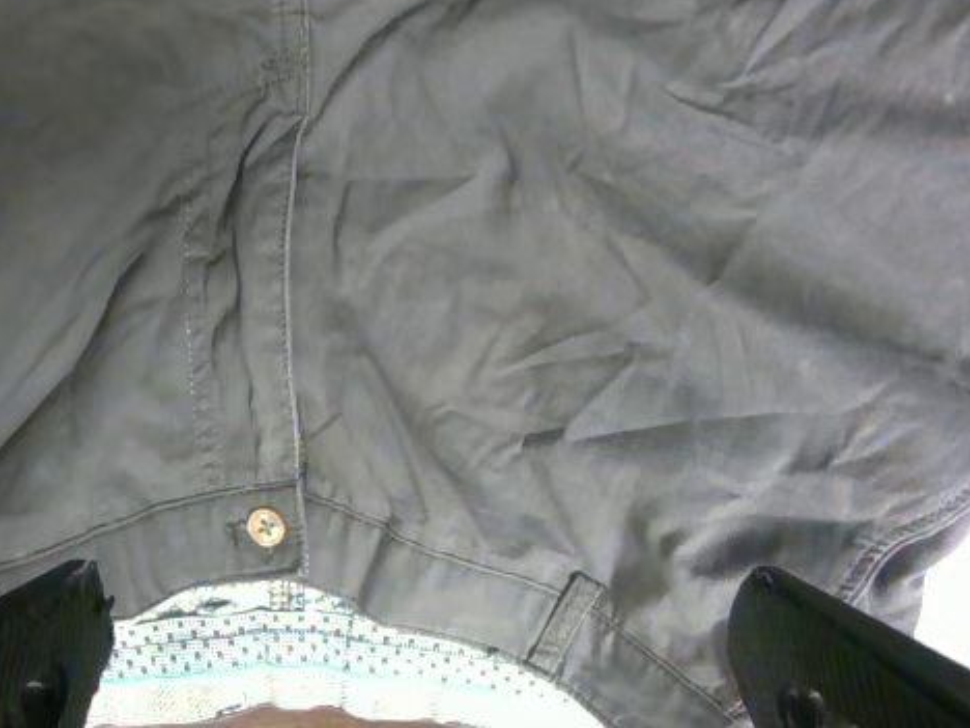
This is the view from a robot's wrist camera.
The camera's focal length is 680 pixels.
The small pale button lies to the gripper's left.
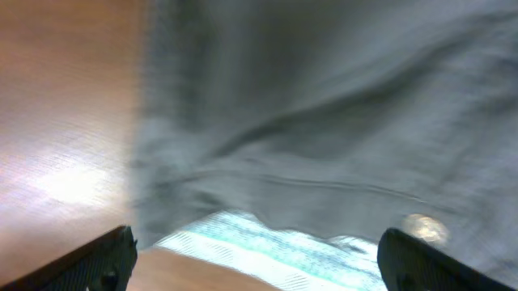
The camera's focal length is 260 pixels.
The small pale button lies to the gripper's right.
